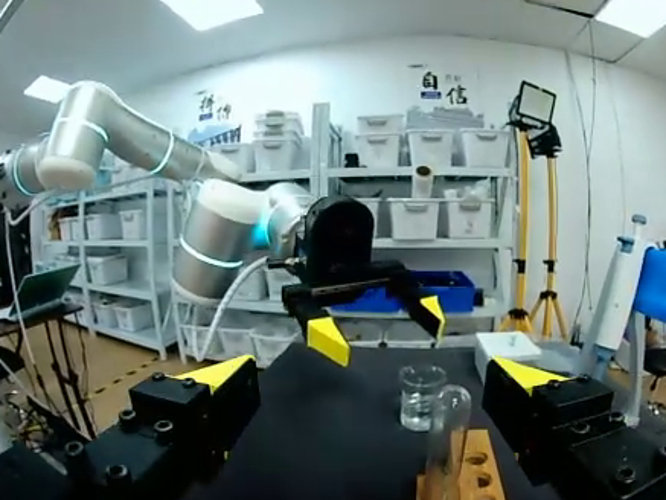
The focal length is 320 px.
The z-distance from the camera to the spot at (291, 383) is 0.57 meters.
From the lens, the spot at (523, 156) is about 1.52 meters away.
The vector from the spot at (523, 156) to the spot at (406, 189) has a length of 0.86 meters.
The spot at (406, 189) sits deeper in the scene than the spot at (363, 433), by 1.77 meters.
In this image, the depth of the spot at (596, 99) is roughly 1.83 meters.
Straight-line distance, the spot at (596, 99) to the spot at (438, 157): 1.77 meters.
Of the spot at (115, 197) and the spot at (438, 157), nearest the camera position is the spot at (438, 157).
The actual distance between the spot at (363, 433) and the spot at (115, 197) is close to 3.03 meters.
